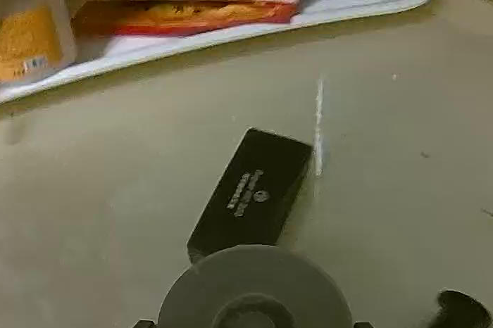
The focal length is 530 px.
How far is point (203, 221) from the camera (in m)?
0.21
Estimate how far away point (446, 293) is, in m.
0.19
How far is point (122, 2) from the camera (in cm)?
30.2
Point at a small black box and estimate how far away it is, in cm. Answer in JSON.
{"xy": [248, 209], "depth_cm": 21.6}
